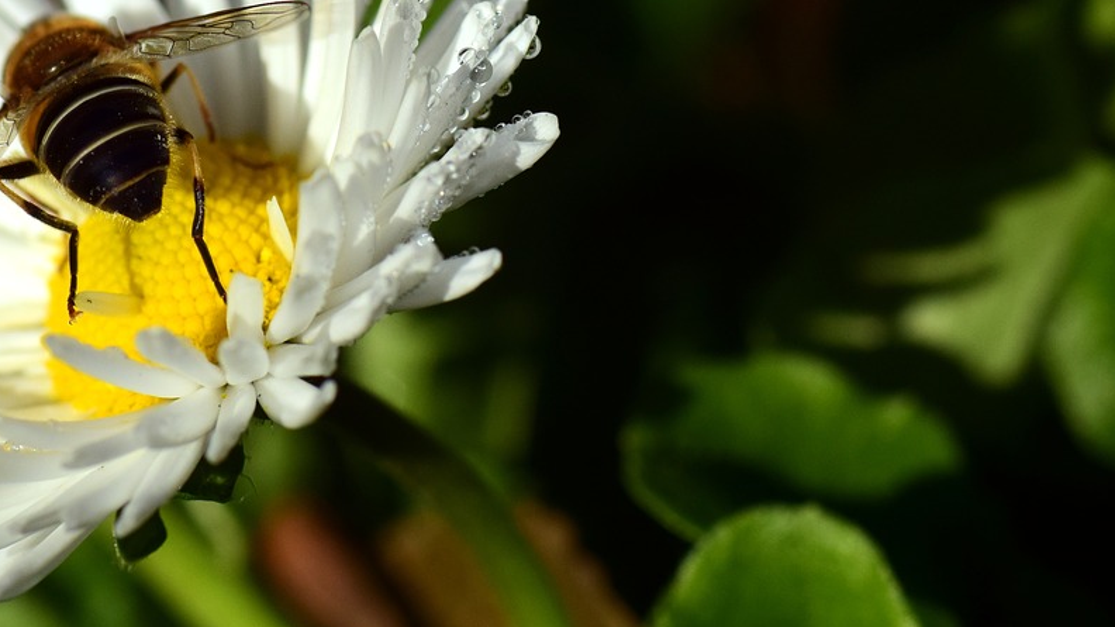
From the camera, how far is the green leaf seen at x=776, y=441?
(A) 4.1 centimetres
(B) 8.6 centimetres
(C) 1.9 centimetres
(B)
